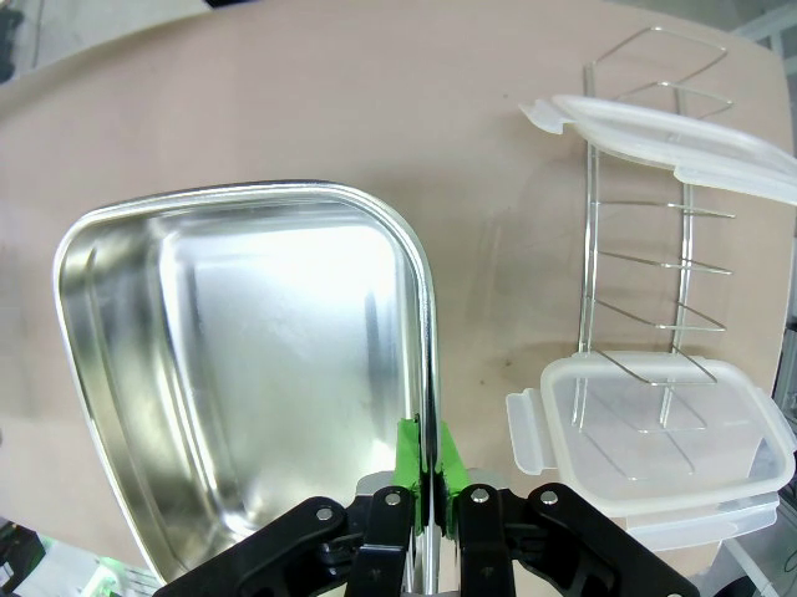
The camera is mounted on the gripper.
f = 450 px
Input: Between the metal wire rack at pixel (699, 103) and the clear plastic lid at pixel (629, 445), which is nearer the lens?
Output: the metal wire rack
